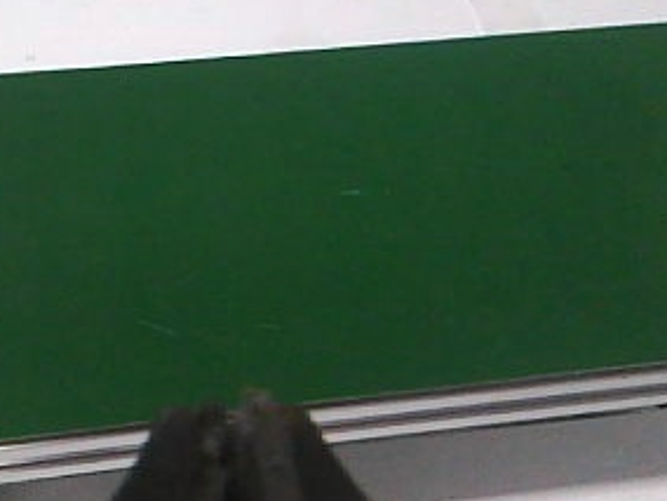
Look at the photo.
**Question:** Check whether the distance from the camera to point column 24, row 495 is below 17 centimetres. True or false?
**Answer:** False.

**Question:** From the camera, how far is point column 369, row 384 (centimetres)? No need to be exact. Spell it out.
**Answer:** Thirty-four centimetres.

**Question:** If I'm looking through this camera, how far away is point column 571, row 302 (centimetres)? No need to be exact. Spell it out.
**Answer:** Thirty-seven centimetres.

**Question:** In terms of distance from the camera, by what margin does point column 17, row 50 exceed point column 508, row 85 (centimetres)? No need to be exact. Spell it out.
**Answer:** Eight centimetres.

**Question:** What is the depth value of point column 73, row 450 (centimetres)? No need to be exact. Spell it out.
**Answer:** Thirty-two centimetres.

